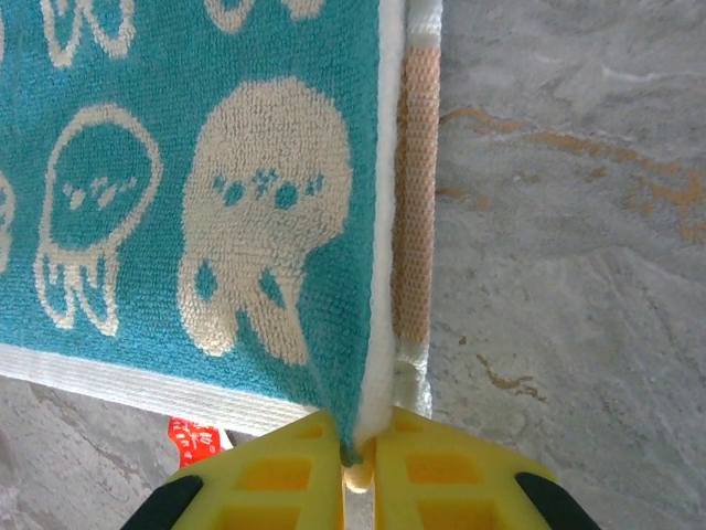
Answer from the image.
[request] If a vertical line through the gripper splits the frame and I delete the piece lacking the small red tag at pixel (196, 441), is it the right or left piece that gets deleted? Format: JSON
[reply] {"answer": "right"}
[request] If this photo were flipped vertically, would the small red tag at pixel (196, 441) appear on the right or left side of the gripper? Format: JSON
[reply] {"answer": "left"}
